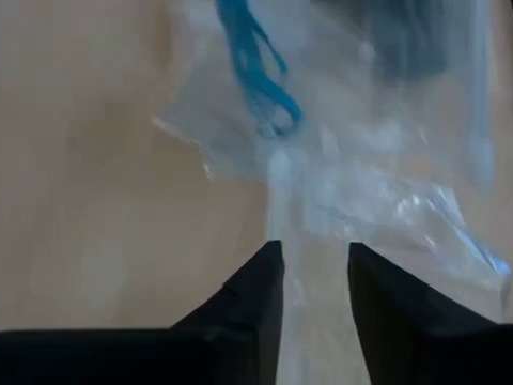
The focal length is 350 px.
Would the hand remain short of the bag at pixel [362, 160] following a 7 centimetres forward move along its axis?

yes

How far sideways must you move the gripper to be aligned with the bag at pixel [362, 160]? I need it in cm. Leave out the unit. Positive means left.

-5.1

